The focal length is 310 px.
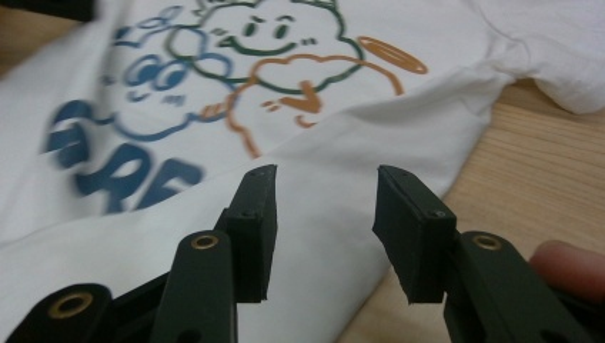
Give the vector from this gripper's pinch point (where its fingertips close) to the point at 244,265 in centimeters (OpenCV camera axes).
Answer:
(-2.2, 1.5, -4.1)

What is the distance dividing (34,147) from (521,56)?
0.872ft

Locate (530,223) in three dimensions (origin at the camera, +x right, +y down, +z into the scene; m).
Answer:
(0.091, 0.021, 0.122)

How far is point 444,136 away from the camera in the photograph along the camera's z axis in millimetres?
145

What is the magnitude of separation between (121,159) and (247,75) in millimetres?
79

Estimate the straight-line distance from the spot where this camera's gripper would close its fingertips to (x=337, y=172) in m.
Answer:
0.015

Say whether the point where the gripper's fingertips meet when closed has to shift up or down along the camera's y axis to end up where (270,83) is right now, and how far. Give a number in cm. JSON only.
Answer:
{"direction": "up", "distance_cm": 5.5}

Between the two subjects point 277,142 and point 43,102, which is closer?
point 277,142

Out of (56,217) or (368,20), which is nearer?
(56,217)

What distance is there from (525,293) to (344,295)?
7.1cm

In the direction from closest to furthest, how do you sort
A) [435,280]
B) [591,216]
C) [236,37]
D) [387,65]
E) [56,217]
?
1. [435,280]
2. [591,216]
3. [56,217]
4. [387,65]
5. [236,37]

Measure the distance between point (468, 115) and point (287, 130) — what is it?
89 millimetres

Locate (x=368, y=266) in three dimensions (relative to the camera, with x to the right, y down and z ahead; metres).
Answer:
(0.023, 0.033, 0.106)

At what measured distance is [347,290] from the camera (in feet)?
0.381

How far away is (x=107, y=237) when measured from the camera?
0.441 feet

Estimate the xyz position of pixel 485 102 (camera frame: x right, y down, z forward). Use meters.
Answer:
(0.091, -0.034, 0.153)

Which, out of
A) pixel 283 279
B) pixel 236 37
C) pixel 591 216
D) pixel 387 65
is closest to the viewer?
pixel 283 279

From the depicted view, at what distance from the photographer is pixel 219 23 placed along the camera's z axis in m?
0.201

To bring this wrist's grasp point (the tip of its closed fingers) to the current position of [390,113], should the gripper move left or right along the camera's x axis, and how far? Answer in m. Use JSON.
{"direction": "right", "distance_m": 0.034}

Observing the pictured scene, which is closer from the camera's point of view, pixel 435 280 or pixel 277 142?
pixel 435 280

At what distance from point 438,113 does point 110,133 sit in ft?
0.556

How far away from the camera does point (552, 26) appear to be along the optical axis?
0.175 meters

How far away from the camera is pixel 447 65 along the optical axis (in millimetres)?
168

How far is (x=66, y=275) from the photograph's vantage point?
0.126 meters

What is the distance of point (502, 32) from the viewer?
0.176 metres

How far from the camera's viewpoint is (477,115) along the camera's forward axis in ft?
0.491

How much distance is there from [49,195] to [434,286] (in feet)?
0.564
